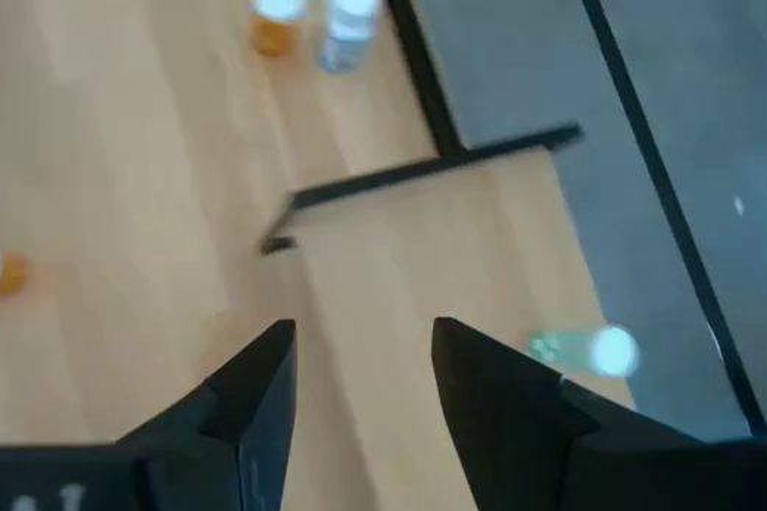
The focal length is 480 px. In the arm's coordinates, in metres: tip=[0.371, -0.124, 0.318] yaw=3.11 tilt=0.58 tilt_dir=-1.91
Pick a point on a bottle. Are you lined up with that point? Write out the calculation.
Bottle: pixel (267, 44)
Spot straight below the gripper: (259, 350)
Offset right in the picture ≈ -0.002 m
Offset up in the picture ≈ 0.283 m
Picture right, in the arm's axes = (cos(yaw), sin(yaw)) = (cos(3.11), sin(3.11)) = (-1.000, 0.032)
Picture up, in the arm's axes = (-sin(yaw), cos(yaw)) = (-0.032, -1.000)
Move = offset right · picture right + offset up · picture up = -0.002 · (-1.000, 0.032) + 0.283 · (-0.032, -1.000) = (-0.007, -0.283) m
New position = tip + move = (0.371, -0.124) + (-0.007, -0.283) = (0.364, -0.407) m
Distance to move = √((-0.007)² + (-0.283)²) = 0.283 m
Lined up (within 0.02 m)? 0.283 ≥ 0.02, so no
